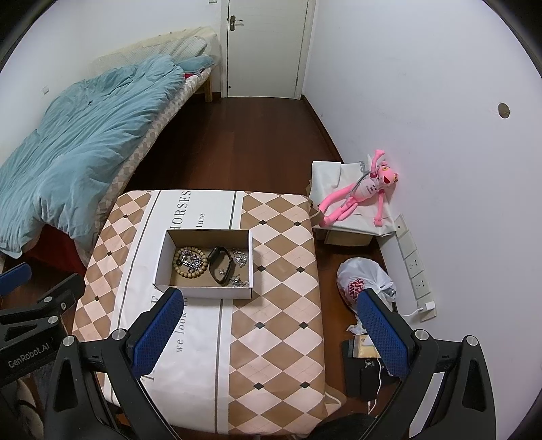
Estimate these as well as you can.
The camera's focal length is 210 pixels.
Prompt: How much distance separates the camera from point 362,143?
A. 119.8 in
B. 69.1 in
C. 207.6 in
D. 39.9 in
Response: D

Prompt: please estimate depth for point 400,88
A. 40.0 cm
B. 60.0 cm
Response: B

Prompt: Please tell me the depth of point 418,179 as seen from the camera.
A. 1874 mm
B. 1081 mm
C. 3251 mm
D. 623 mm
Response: D

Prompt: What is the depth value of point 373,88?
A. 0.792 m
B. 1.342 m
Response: A

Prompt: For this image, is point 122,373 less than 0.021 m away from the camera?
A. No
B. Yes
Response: A

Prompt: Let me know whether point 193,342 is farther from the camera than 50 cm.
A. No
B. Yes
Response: A

